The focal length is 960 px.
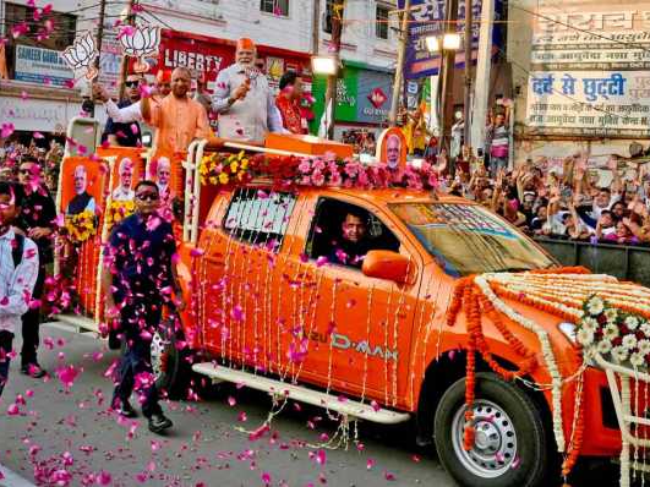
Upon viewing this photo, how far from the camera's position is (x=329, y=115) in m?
22.5

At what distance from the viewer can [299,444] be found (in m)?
6.95

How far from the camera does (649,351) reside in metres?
5.21

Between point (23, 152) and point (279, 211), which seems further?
point (23, 152)

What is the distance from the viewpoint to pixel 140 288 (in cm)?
723

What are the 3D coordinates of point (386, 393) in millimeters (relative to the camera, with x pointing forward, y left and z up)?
(6416, -411, -1006)

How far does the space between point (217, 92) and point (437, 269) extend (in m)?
4.20

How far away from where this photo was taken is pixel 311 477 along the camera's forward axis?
6223 millimetres

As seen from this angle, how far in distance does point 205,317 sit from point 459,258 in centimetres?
229

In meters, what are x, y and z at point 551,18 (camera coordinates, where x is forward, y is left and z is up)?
(24.48, -5.80, 5.75)

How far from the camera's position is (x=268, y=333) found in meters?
7.17

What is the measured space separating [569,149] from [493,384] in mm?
19553

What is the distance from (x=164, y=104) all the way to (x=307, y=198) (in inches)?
97.4

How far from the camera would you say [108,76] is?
30.0m

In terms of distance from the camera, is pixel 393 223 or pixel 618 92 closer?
pixel 393 223

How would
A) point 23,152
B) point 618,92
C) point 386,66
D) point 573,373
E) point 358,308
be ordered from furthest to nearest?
1. point 386,66
2. point 618,92
3. point 23,152
4. point 358,308
5. point 573,373

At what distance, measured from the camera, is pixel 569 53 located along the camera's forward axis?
2414cm

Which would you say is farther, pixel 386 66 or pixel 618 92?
pixel 386 66

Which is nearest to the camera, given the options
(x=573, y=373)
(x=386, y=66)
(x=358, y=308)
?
(x=573, y=373)

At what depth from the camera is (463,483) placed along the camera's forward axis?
5972 mm

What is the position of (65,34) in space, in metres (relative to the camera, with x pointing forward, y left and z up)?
(33.21, 8.99, 7.23)

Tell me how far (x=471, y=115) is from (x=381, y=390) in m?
19.8

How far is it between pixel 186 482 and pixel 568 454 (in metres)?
2.37
